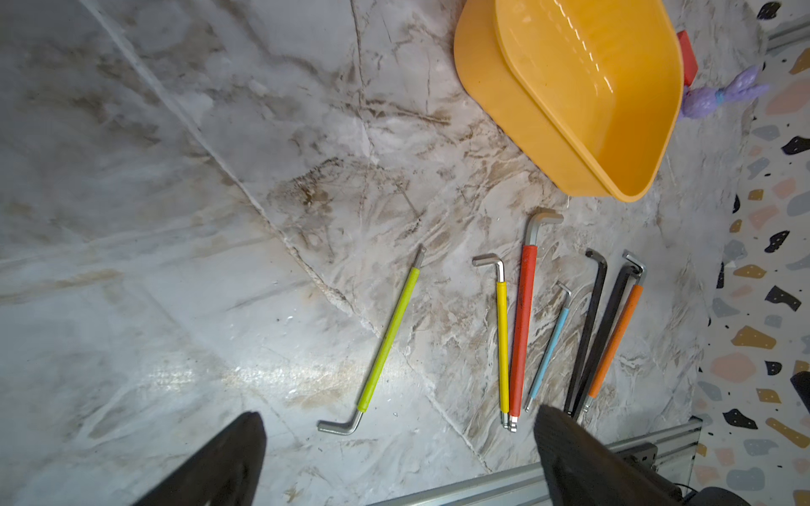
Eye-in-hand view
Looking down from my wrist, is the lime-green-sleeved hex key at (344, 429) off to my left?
Yep.
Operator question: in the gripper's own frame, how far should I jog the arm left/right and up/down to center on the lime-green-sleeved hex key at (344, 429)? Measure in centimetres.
Shift 4.7 centimetres left and 13.4 centimetres down.
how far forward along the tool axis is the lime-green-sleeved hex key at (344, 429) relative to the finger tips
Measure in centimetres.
Around 9.1 centimetres to go.
